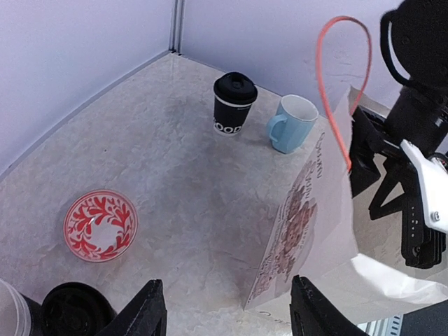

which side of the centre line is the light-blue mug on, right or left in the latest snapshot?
Right.
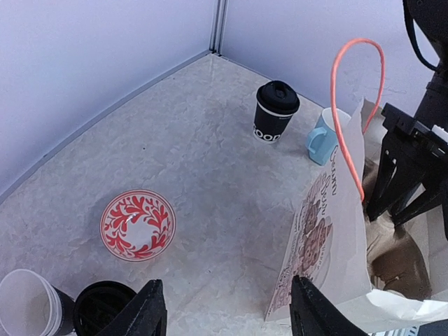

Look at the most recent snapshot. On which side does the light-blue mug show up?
Right.
